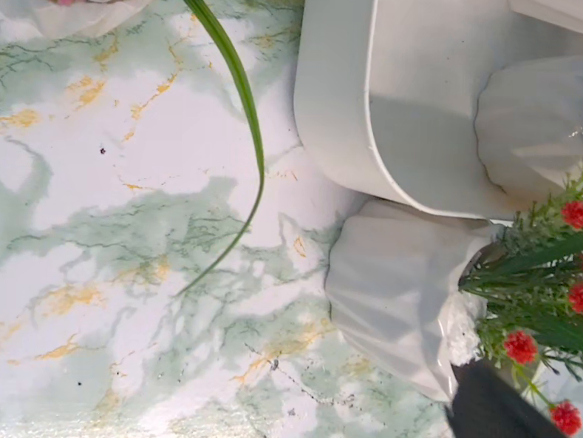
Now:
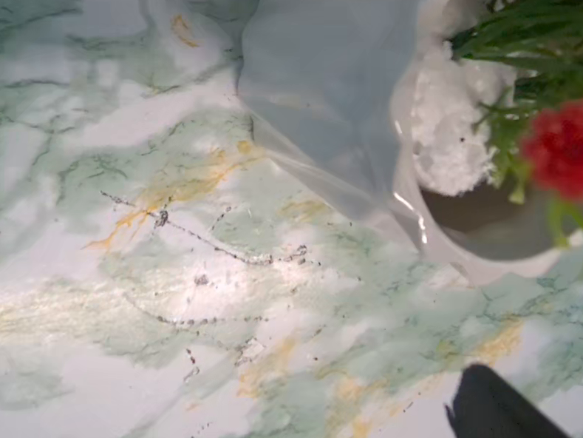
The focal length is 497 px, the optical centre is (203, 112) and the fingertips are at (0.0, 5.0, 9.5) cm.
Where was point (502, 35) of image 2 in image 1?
[483, 283]
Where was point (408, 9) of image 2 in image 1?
[443, 270]
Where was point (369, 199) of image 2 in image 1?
[420, 365]
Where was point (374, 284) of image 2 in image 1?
[392, 429]
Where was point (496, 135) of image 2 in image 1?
[482, 335]
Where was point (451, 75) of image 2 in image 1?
[458, 298]
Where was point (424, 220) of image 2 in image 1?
[449, 378]
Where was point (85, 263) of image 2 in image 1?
[229, 390]
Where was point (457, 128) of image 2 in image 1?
[461, 327]
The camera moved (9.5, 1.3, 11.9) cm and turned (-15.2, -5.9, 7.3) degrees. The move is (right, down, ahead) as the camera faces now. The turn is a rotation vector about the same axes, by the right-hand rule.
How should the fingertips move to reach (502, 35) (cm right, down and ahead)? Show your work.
Same point in image 1: (483, 283)
Lens distortion: small, but non-square pixels can throw off triangulation
Depth by eye ≈ 11.4 cm
Right of the camera = (x − centre x) × depth / focal length = (502 − 203) × 11.4 / 497 = 6.9 cm
Down from the camera = (y − centre y) × depth / focal length = (35 − 112) × 11.4 / 497 = -1.8 cm
From the fingertips = (right, down, depth) − fingertips = (6.9, -1.8, 11.4) − (0.0, 5.0, 9.5) = (6.9, -6.8, 1.9) cm
Is that point where the fingertips would close? no
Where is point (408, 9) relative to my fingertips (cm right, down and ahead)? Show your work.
Same point in image 1: (443, 270)
Lens distortion: small
Without the rotation = (443, 270) rotated by (15.2, 5.9, -7.3) degrees = (509, 103)
Shift in x = 509 − 408 = 101 px
Pixels from centre = 509 − 203 = 306 px
Depth = (focal length × move right − pixels from centre × move ahead) / shift = (497 × 9.5 − 306 × 11.9) / 101 = (4721.5 − 3641.4) / 101 = 1080.1 / 101 = 10.7 cm
Right of the camera = (x − centre x) × depth / focal length = (408 − 203) × 10.7 / 497 = 4.4 cm
Down from the camera = (y − centre y) × depth / focal length = (9 − 112) × 10.7 / 497 = -2.2 cm
From the fingertips = (right, down, depth) − fingertips = (4.4, -2.2, 10.7) − (0.0, 5.0, 9.5) = (4.4, -7.2, 1.2) cm
Is that point where the fingertips would close? no
